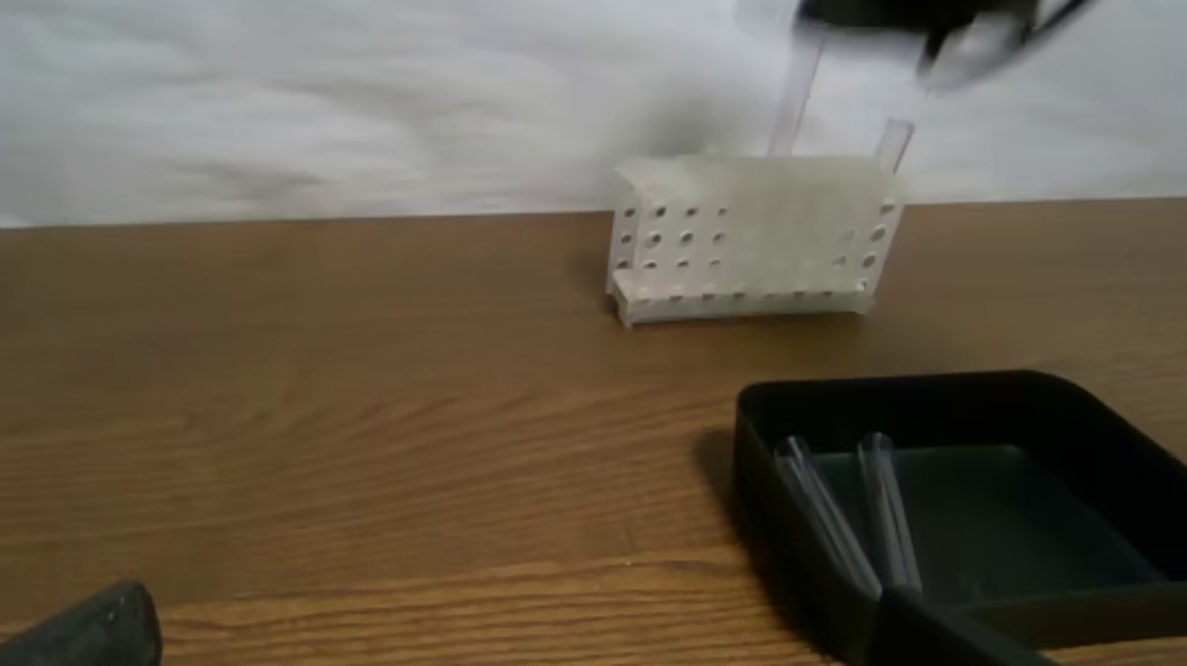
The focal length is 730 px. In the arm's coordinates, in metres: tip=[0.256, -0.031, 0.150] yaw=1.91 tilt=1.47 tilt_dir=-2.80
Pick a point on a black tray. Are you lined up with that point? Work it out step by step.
Black tray: at (804, 561)
Where the gripper would land if it went straight down: below the picture
Error right in the picture ≈ 0.118 m
Error up in the picture ≈ 0.142 m
Picture right, in the arm's axes = (cos(yaw), sin(yaw)) = (cos(1.91), sin(1.91)) = (-0.333, 0.943)
Picture up, in the arm's axes = (-sin(yaw), cos(yaw)) = (-0.943, -0.333)
Move = error right · picture right + error up · picture up = 0.118 · (-0.333, 0.943) + 0.142 · (-0.943, -0.333) = (-0.173, 0.064) m
Goal = tip + move = (0.256, -0.031) + (-0.173, 0.064) = (0.083, 0.033) m
Distance to move = √((-0.173)² + 0.064²) = 0.184 m
Lined up (within 0.02 m)? 0.184 ≥ 0.02, so no
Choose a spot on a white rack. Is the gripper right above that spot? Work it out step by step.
White rack: at (759, 238)
Where the gripper would land if it went straight down: below the picture
Error right in the picture ≈ 0.151 m
Error up in the picture ≈ 0.376 m
Picture right, in the arm's axes = (cos(yaw), sin(yaw)) = (cos(1.91), sin(1.91)) = (-0.333, 0.943)
Picture up, in the arm's axes = (-sin(yaw), cos(yaw)) = (-0.943, -0.333)
Move = error right · picture right + error up · picture up = 0.151 · (-0.333, 0.943) + 0.376 · (-0.943, -0.333) = (-0.405, 0.017) m
Goal = tip + move = (0.256, -0.031) + (-0.405, 0.017) = (-0.149, -0.014) m
Distance to move = √((-0.405)² + 0.017²) = 0.405 m
Lined up (within 0.02 m)? 0.405 ≥ 0.02, so no
